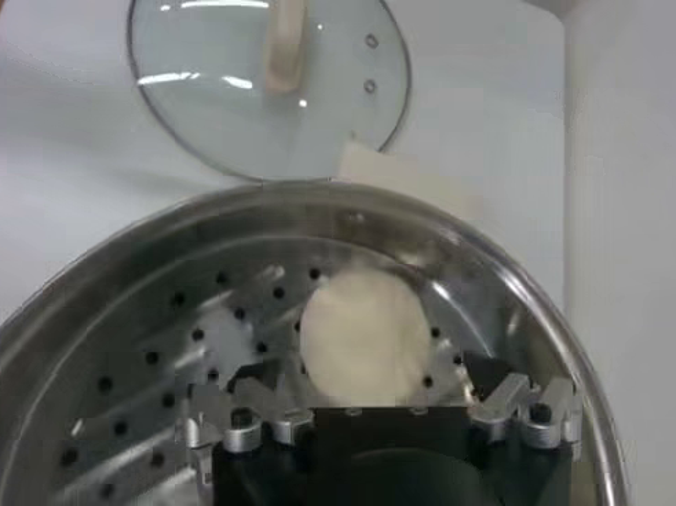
The point at (53, 230) and the point at (386, 344): which of them is farther from the lens?
The point at (53, 230)

Estimate depth: the point at (153, 157).
16.2 inches

Let me check the distance from the point at (360, 424) to the point at (350, 204).
4.1 inches

So how far is the point at (53, 230) from the point at (386, 344)?
11.7 inches

What's farther from the viewpoint: the point at (0, 198) or the point at (360, 424)?
The point at (0, 198)

